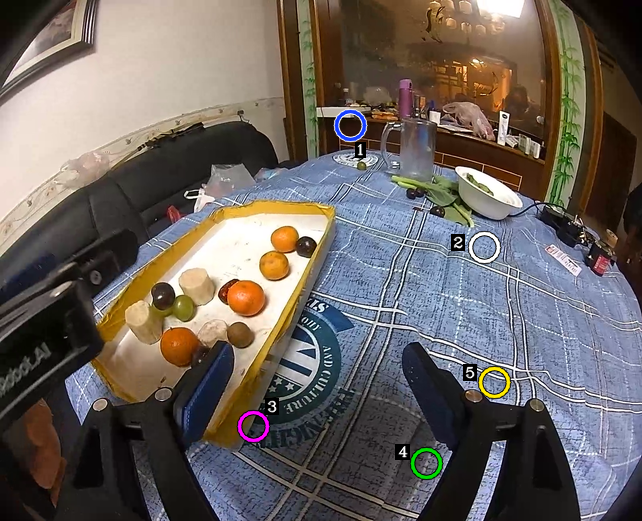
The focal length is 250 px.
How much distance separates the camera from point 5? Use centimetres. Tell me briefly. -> Measured from the camera, point 5 is 15.4 cm away.
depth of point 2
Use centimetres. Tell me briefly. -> The range from the camera to point 2 is 30.1 cm.
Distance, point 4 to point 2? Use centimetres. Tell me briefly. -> Point 2 lies at a distance from point 4 of about 30.1 cm.
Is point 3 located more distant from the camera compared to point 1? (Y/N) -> N
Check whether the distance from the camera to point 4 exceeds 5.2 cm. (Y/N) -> Y
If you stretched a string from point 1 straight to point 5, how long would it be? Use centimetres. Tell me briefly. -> In the real scene, point 1 and point 5 are separated by 131.2 cm, point to point.
